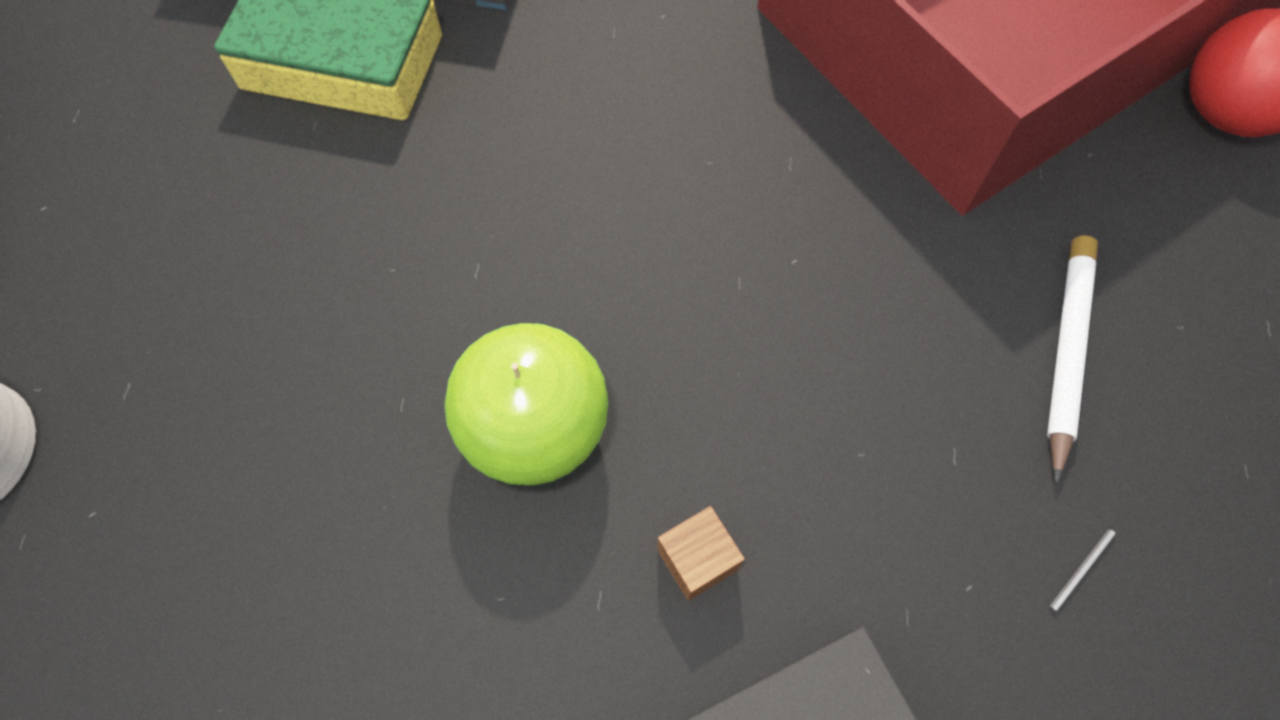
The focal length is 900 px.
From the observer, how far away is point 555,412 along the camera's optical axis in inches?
14.24

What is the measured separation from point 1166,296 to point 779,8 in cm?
25.4

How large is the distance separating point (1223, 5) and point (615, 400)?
361 millimetres

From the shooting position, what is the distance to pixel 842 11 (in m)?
0.460

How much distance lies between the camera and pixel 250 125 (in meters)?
0.492

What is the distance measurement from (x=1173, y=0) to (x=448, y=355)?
460 mm

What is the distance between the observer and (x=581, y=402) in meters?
0.369

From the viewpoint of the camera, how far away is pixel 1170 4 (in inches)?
20.48

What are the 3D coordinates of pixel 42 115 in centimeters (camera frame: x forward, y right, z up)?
(49.6, -32.9, 13.5)

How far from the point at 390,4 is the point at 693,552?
0.331 meters

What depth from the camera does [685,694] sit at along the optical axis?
375 millimetres

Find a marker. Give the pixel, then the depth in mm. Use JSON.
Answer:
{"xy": [1072, 350], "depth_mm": 424}

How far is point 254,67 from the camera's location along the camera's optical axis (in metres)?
0.479

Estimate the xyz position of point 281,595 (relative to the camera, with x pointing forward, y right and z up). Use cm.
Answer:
(39.2, -15.6, -10.3)

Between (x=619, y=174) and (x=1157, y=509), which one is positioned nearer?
(x=1157, y=509)

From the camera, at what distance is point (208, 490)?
1.347 feet

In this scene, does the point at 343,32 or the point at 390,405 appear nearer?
the point at 390,405

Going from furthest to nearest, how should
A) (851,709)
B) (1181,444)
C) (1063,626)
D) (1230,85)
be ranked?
(1230,85) > (1181,444) > (1063,626) > (851,709)
